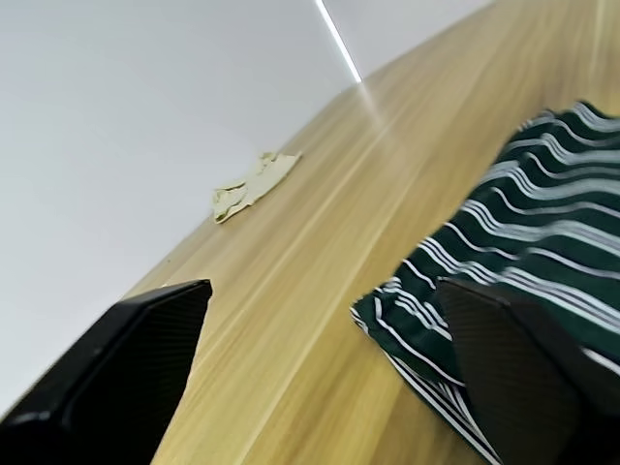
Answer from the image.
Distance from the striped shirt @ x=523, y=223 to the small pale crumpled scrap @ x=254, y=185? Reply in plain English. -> I'd say 55.9 cm.
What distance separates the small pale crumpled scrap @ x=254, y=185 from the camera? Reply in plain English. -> Somewhere near 65.5 cm.
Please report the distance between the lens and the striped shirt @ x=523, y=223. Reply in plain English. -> 18.0 cm or so.
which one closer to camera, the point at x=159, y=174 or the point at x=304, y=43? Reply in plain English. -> The point at x=159, y=174 is closer to the camera.
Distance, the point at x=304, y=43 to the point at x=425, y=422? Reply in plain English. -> Around 94.2 cm.
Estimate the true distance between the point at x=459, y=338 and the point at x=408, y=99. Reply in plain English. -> Roughly 54.1 cm in a straight line.
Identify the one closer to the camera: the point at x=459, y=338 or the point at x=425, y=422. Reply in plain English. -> I'd say the point at x=459, y=338.
